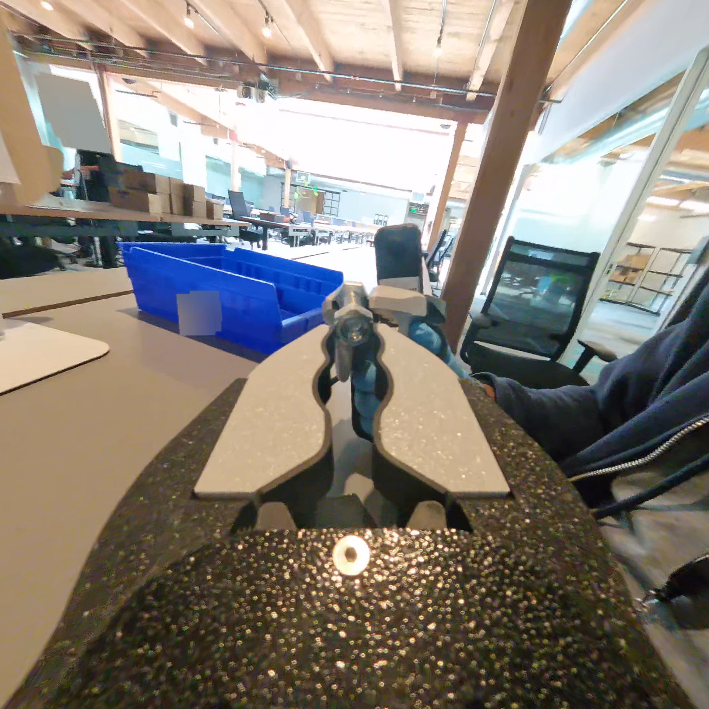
The counter @ (115, 403) has a depth from the camera of 27.7 cm.
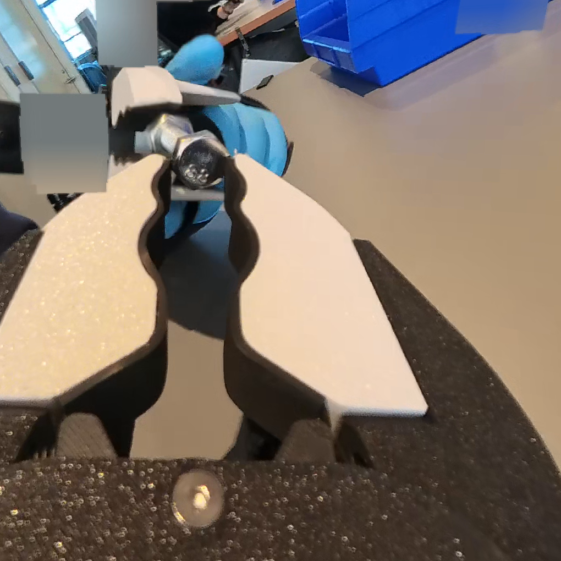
The spot at (471, 111) has a depth from the camera of 34.5 cm.
